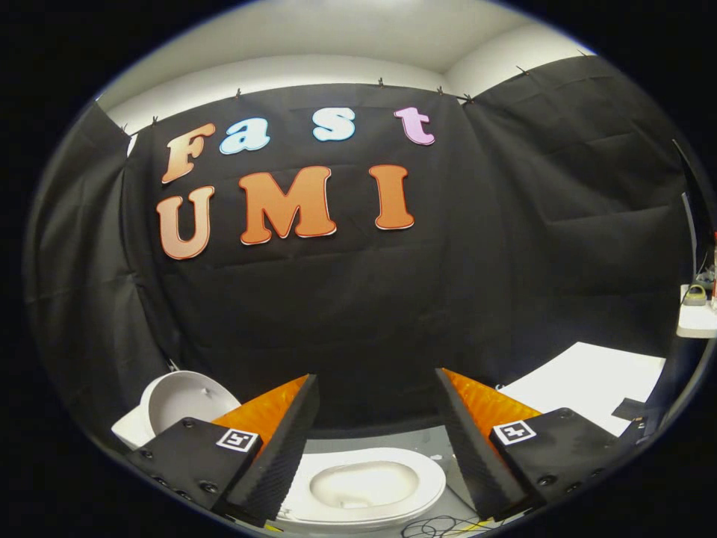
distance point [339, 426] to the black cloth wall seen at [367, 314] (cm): 71
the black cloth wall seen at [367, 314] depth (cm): 99
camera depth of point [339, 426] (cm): 99
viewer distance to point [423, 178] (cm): 109
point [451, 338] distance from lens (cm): 103
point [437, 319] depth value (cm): 103
